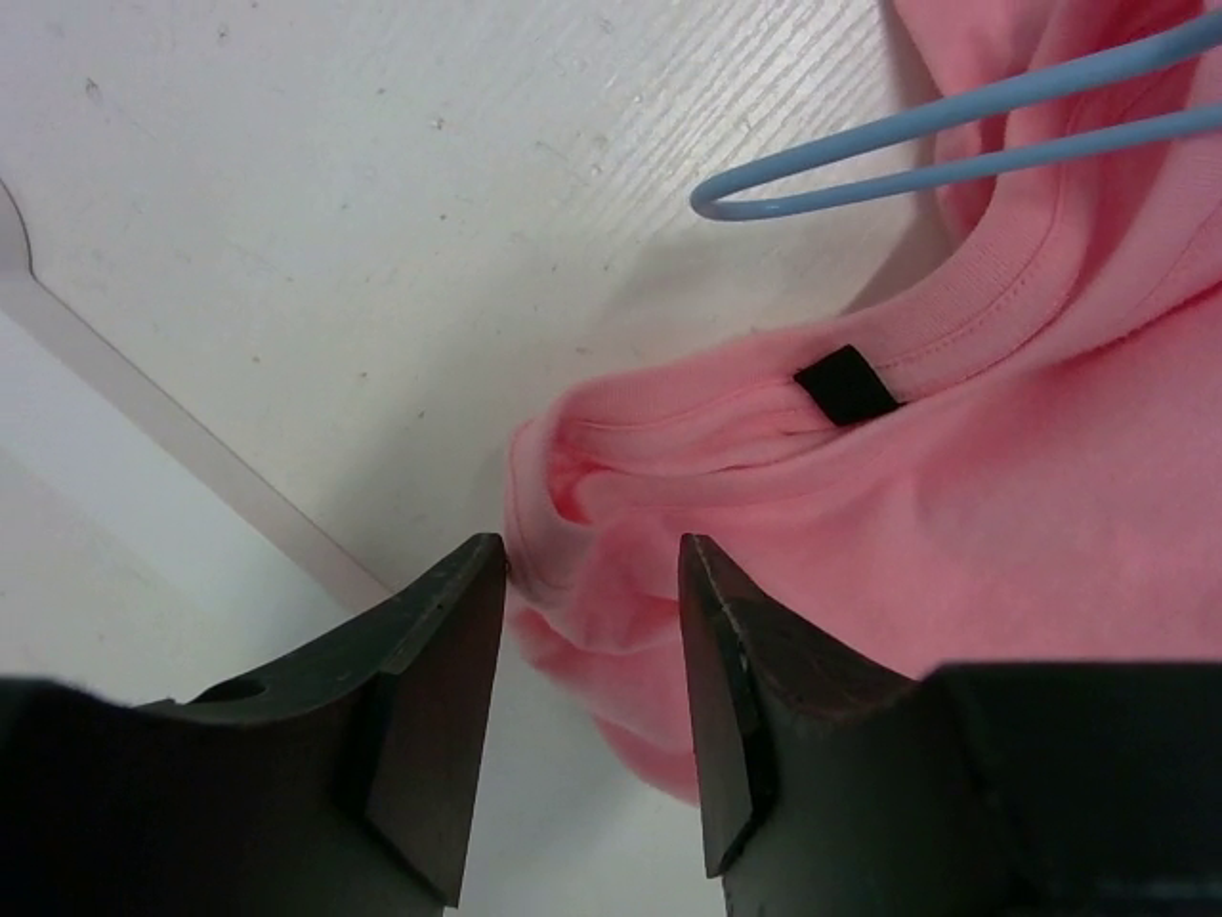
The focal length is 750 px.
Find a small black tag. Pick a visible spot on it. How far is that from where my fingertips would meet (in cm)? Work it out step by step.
Where the fingertips would meet: at (586, 551), depth ≈ 14.9 cm
Small black tag: at (842, 383), depth ≈ 16.7 cm
Forward = object depth - fingertip depth = 16.7 - 14.9 = 1.8 cm
Right of the fingertips ≈ 5.7 cm
Down from the fingertips ≈ -3.6 cm
Total distance = √(forward² + right² + down²) = √(1.8² + 5.7² + (-3.6)²) = 7.0 cm
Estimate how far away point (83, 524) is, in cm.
20.2
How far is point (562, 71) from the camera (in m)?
0.173
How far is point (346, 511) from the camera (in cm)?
20.0
